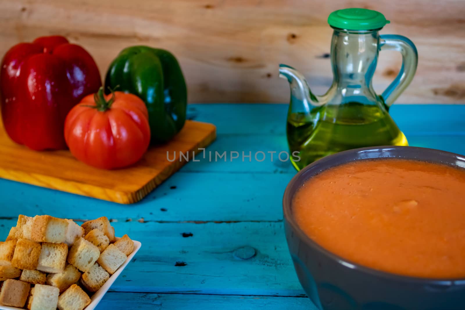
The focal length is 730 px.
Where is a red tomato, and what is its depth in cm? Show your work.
Pixel: (108, 130)
Endpoints: (64, 135), (148, 125)
Span in the image = √((148 − 64)² + (135 − 125)²) = 85 px
Physical span ≈ 8.5 cm
Depth = focal length × physical span ÷ span in the image = 730 × 8.5 ÷ 85 = 73.0 cm
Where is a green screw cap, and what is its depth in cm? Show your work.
Pixel: (357, 19)
Endpoints: (327, 18), (390, 21)
Span in the image = √((390 − 327)² + (21 − 18)²) = 63 px
Physical span ≈ 5.7 cm
Depth = focal length × physical span ÷ span in the image = 730 × 5.7 ÷ 63 = 66.0 cm
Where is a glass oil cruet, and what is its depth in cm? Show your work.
Pixel: (348, 90)
Endpoints: (300, 168), (385, 19)
Span in the image = √((385 − 300)² + (168 − 19)²) = 172 px
Physical span ≈ 16.8 cm
Depth = focal length × physical span ÷ span in the image = 730 × 16.8 ÷ 172 = 71.3 cm
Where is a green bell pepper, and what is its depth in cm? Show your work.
Pixel: (152, 87)
Endpoints: (126, 48), (180, 130)
Span in the image = √((180 − 126)² + (130 − 48)²) = 98 px
Physical span ≈ 10.7 cm
Depth = focal length × physical span ÷ span in the image = 730 × 10.7 ÷ 98 = 79.7 cm
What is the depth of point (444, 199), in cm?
53.5
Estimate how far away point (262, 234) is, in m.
0.648
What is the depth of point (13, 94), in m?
0.774
